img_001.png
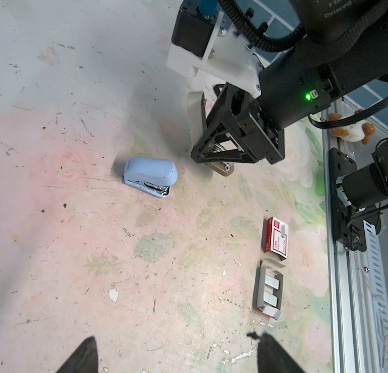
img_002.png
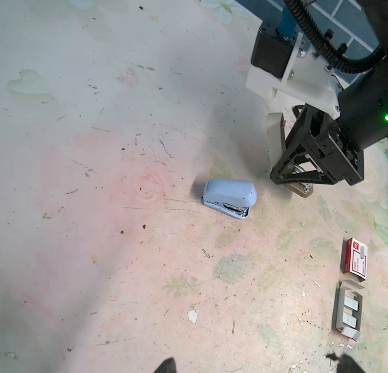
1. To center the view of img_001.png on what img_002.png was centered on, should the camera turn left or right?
Left
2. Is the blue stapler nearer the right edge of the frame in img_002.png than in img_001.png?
Yes
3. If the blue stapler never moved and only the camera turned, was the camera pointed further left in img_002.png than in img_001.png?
Yes
